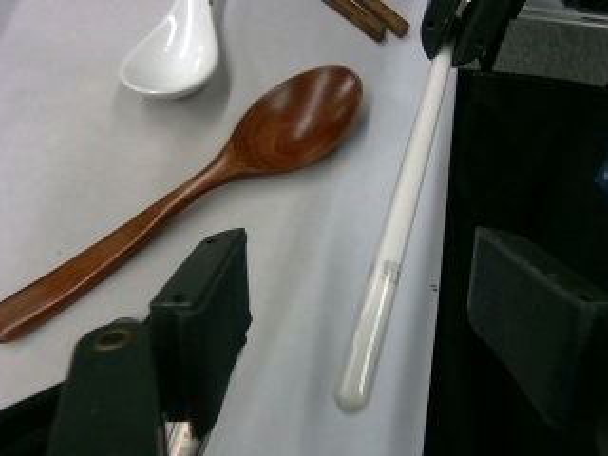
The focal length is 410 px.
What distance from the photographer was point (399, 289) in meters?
0.17

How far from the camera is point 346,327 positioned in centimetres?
16.5

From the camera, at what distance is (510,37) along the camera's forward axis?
3.506 ft

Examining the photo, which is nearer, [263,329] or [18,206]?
[263,329]

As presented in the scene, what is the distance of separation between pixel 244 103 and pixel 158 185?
5.7cm

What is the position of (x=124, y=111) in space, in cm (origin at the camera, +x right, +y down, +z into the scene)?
(-8.7, -5.7, 20.5)

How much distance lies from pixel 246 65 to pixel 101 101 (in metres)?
0.07

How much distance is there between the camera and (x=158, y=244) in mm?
181

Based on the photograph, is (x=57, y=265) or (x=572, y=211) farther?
(x=572, y=211)

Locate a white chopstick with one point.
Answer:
(396,228)

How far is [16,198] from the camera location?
0.19 meters

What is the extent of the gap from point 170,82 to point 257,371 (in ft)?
0.43

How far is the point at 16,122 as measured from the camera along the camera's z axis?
8.08 inches

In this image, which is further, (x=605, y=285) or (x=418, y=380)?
(x=605, y=285)

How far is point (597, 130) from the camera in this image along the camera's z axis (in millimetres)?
236

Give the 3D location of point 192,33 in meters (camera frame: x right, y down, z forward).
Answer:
(-0.054, -0.096, 0.205)

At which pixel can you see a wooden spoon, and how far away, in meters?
[209,181], 0.178 meters

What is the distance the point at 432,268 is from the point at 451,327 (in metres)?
0.03

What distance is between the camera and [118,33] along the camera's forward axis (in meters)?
0.22
